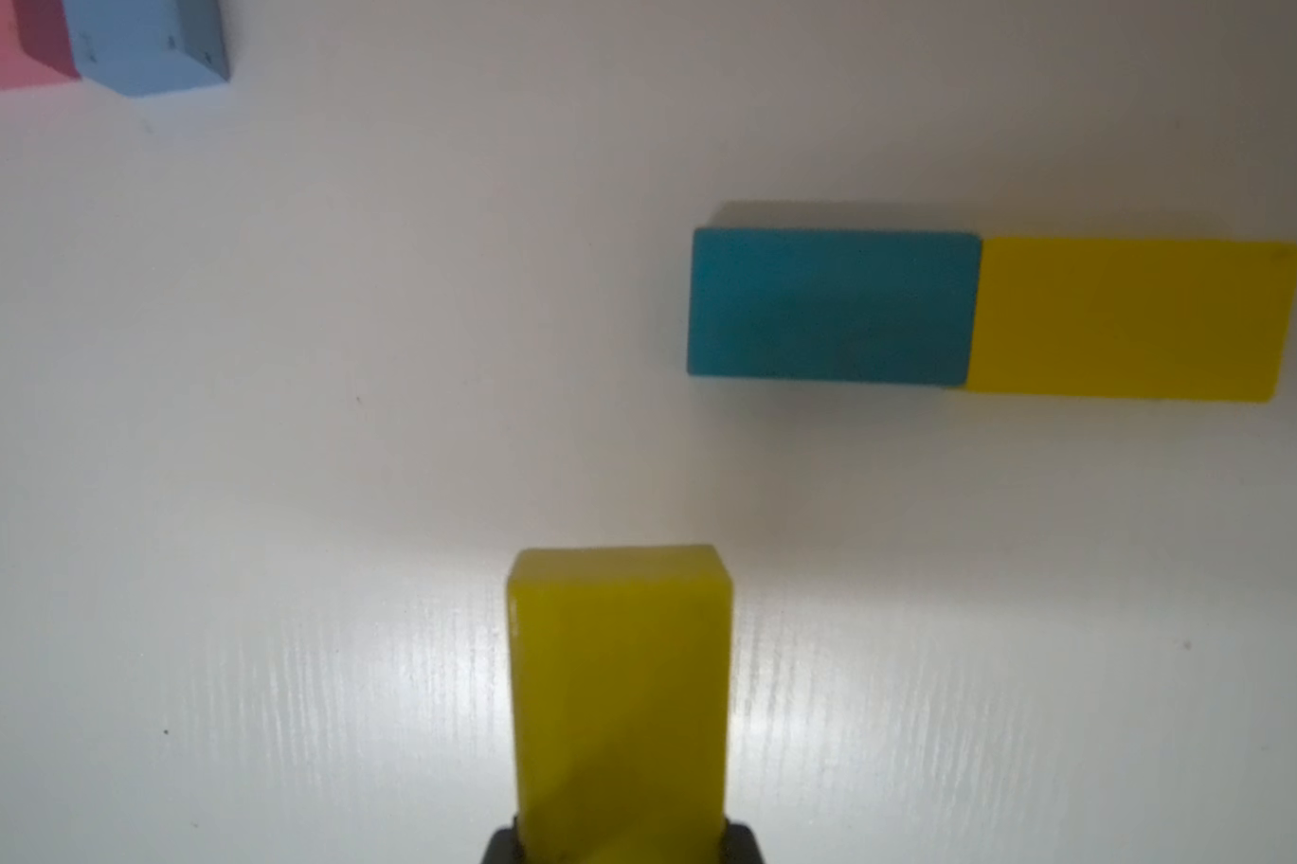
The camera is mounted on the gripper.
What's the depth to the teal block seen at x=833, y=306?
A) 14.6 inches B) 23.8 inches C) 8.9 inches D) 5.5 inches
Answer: D) 5.5 inches
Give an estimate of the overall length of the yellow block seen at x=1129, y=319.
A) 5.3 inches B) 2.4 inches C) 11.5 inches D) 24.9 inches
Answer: B) 2.4 inches
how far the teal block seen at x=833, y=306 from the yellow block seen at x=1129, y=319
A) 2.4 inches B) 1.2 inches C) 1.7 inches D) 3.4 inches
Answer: A) 2.4 inches
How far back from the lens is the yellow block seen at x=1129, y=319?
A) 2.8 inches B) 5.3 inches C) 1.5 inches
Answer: B) 5.3 inches
